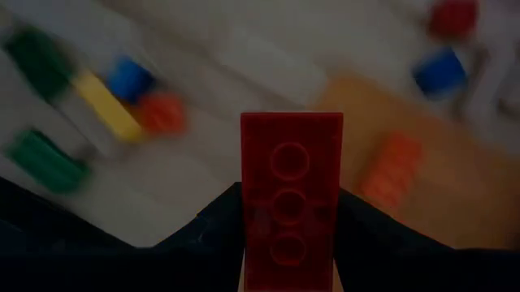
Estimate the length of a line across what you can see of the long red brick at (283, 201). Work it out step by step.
Real size ≈ 3.1 cm
Opposite edges: (242, 201), (337, 201)
Apparent size = 337 - 242 = 95 px
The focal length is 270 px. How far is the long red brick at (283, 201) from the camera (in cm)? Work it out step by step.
Distance from the camera = focal length · real size / apparent size = 270 · 3.1 / 95 = 8.8 cm
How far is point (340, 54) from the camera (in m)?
0.26
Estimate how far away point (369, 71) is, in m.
0.26
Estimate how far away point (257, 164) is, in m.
0.08
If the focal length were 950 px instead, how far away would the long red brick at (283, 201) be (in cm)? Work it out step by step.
Distance from the camera = focal length · real size / apparent size = 950 · 3.1 / 95 = 31.0 cm
